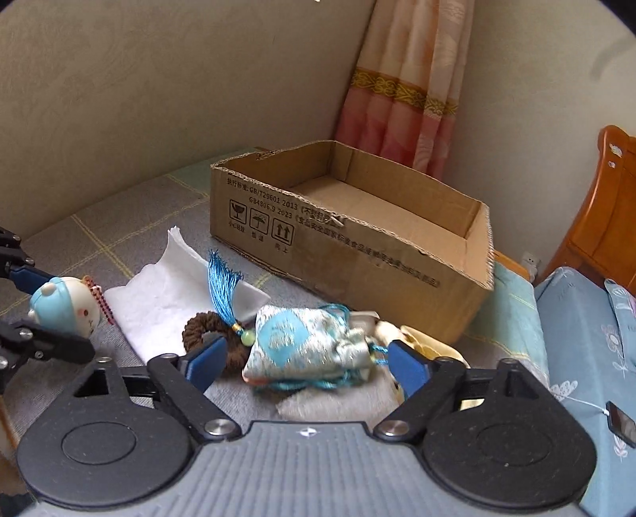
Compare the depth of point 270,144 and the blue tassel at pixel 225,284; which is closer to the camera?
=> The blue tassel at pixel 225,284.
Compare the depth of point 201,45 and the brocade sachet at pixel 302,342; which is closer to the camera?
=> The brocade sachet at pixel 302,342.
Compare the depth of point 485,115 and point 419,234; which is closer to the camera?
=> Point 419,234.
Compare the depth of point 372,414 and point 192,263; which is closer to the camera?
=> Point 372,414.
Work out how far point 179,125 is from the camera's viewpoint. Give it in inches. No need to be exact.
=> Around 15 in.
